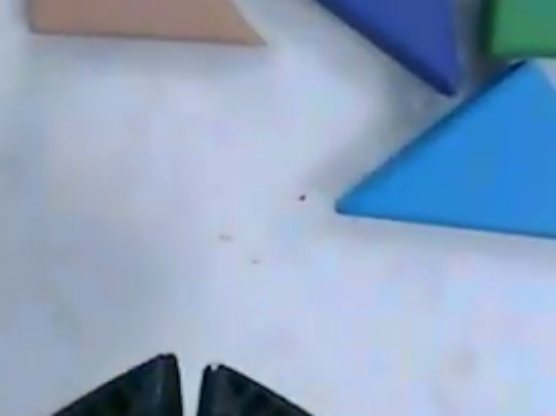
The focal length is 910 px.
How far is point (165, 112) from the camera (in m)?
0.141
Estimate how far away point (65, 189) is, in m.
0.144
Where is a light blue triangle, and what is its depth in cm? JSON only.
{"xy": [512, 173], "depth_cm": 13.1}
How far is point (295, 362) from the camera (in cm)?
14.7
